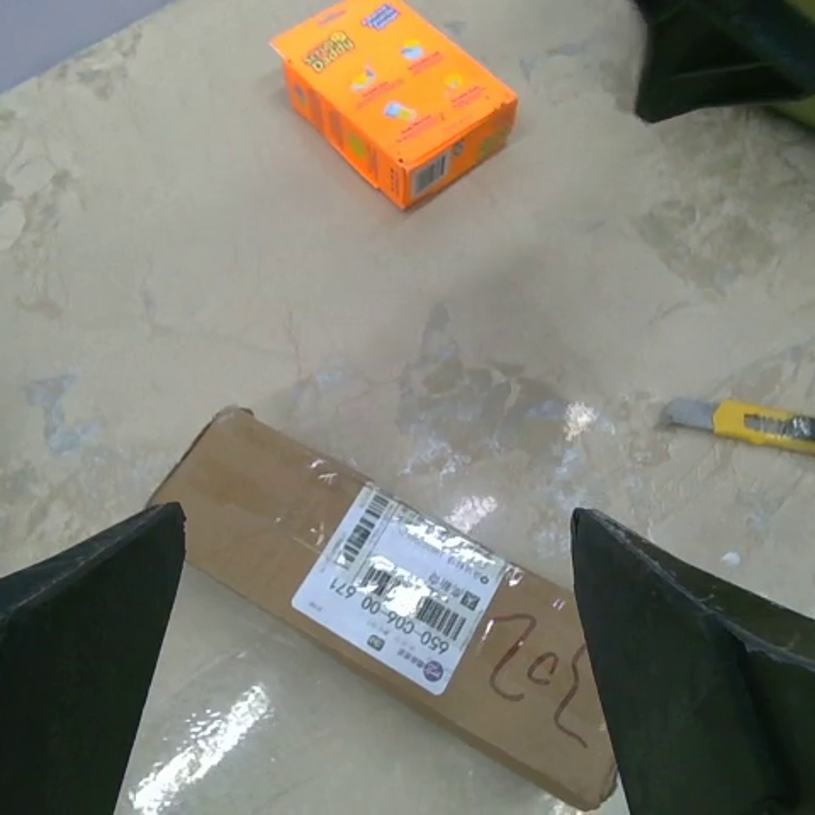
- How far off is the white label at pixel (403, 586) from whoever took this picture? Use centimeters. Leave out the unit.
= 29.1
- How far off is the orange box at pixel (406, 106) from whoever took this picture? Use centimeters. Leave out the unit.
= 44.1
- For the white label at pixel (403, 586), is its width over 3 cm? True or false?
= true
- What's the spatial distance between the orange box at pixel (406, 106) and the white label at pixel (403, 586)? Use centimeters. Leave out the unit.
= 31.9
